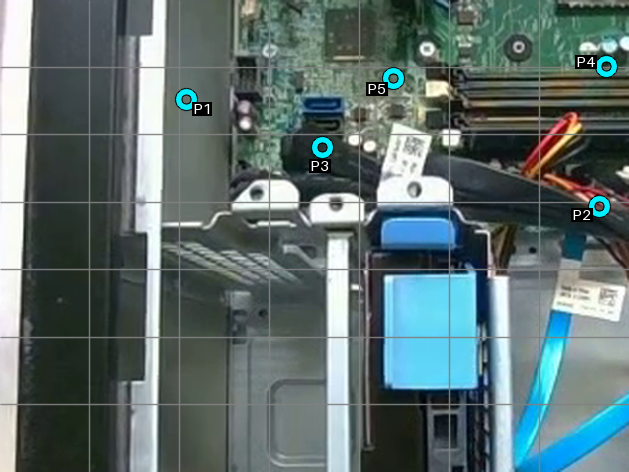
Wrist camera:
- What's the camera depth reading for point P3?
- 26.8 cm
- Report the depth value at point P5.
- 32.9 cm
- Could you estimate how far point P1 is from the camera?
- 26.8 cm
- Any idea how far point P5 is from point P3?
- 7.8 cm
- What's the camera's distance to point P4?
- 31.8 cm
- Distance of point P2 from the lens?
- 24.6 cm
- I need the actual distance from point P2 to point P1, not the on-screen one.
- 14.2 cm
